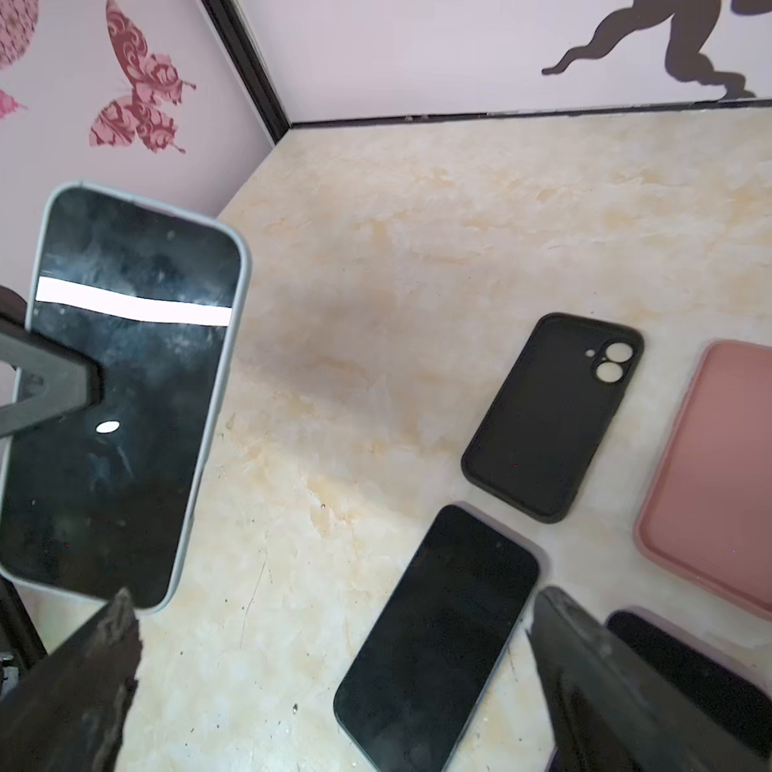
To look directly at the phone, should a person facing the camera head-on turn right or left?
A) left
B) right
B
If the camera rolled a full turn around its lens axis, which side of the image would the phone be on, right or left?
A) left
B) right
A
